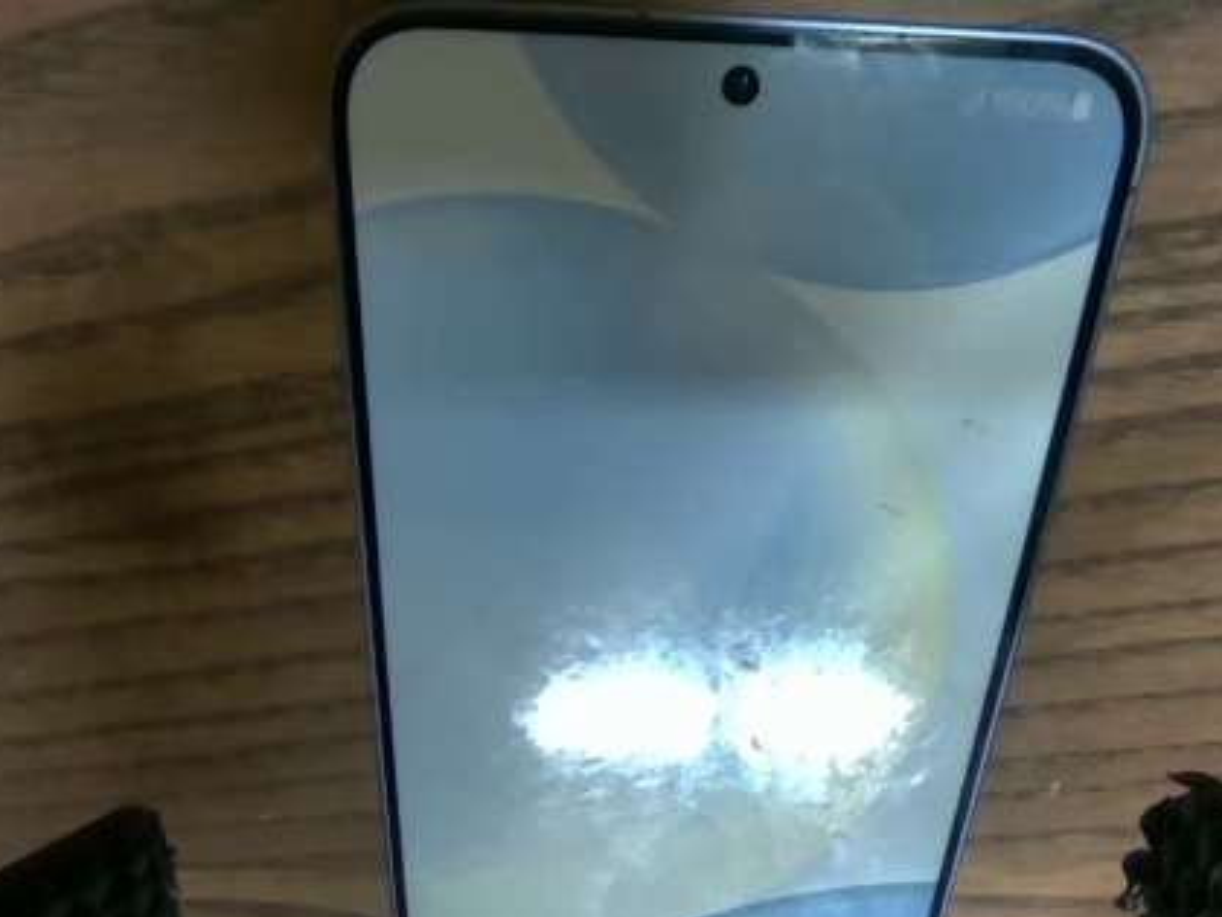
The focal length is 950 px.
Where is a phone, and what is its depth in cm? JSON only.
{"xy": [731, 237], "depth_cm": 9.0}
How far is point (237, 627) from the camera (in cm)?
11.8
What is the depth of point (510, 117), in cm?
8.5
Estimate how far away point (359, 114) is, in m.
0.09
